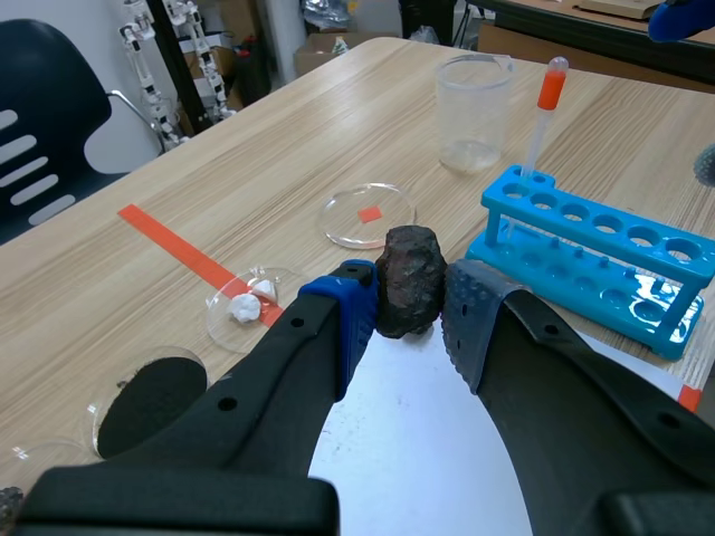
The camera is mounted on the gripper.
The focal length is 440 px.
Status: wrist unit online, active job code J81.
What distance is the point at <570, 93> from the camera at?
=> 556 mm
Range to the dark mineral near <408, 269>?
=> 142 mm
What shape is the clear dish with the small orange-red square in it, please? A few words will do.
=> Round and shallow
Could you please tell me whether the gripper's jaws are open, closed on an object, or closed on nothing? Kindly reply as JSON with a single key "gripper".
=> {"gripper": "closed on an object"}
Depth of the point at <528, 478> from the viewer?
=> 105 mm
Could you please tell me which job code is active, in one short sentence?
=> The active job code is J81.
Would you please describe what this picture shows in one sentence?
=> A gripper holds a dark, rough lump above a wooden table with clear round dishes, a clear beaker, a blue test tube rack and a white sheet on it.
